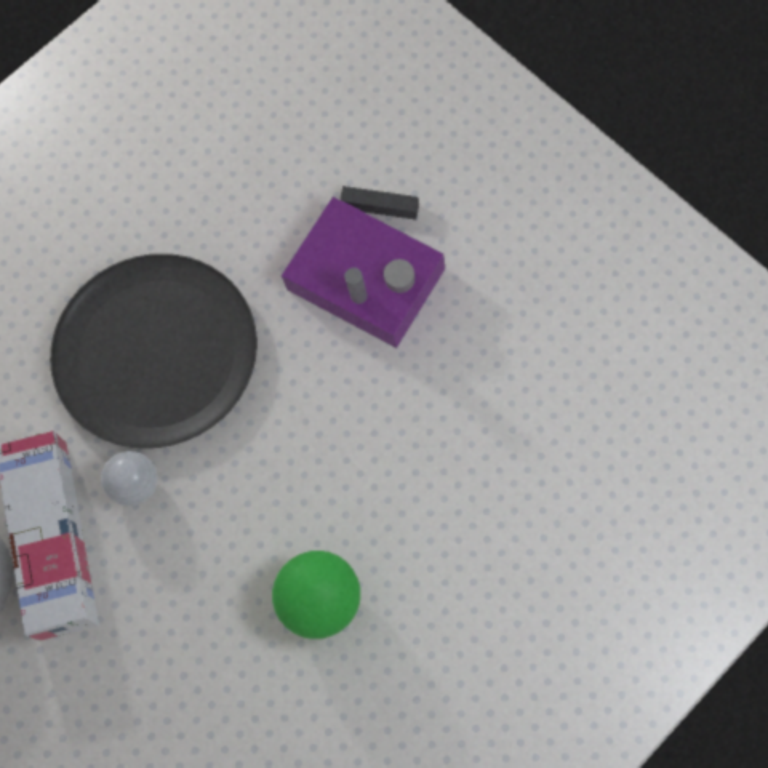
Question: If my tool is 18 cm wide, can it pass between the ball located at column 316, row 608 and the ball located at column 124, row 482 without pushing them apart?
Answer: No

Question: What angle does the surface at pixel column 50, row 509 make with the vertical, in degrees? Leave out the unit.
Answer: 90

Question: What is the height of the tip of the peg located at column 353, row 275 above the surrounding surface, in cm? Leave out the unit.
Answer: 4

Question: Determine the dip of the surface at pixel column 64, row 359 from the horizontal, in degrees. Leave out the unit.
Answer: 23

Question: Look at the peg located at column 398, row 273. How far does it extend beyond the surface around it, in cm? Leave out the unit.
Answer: 1

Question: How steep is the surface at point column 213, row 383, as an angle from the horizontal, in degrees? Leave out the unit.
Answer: 0

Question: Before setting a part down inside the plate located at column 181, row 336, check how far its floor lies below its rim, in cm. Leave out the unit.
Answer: 1

